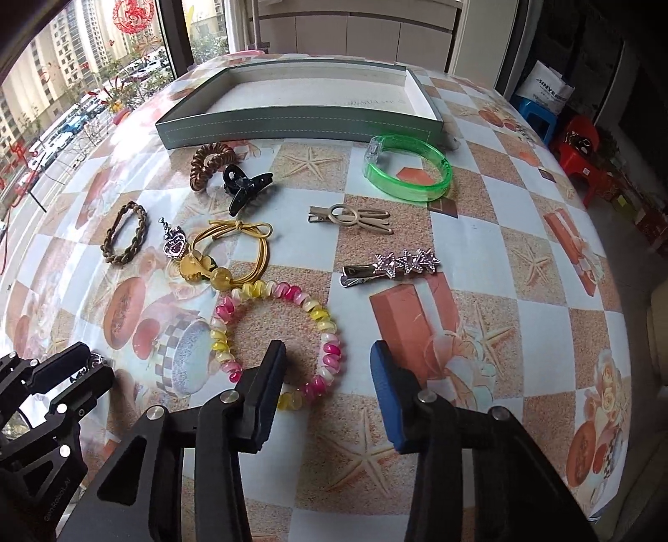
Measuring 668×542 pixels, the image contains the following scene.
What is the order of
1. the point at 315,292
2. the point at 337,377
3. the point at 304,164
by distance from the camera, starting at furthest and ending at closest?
the point at 304,164, the point at 315,292, the point at 337,377

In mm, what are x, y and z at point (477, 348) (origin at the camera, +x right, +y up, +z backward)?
(87, -37, -127)

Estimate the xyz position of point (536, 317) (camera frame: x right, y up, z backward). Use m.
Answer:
(0.146, -0.023, -0.134)

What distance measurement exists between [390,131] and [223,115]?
15.4 centimetres

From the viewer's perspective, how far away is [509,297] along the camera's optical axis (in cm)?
14.2

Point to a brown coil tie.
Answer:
(211, 163)

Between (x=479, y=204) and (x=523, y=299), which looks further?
(x=479, y=204)

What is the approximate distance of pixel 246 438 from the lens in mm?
63

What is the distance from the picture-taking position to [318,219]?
163mm

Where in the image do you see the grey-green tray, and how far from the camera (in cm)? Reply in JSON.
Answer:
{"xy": [301, 125], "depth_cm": 20.0}

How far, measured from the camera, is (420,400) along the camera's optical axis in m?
0.07

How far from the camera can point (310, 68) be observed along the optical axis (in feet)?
0.95

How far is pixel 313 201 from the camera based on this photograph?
0.573 feet

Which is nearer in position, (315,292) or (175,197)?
(315,292)

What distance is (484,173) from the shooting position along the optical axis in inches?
7.93

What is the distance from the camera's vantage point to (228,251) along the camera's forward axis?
156 millimetres

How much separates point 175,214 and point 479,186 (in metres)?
0.26

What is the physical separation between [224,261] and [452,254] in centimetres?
14.8

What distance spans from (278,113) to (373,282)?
0.17 meters
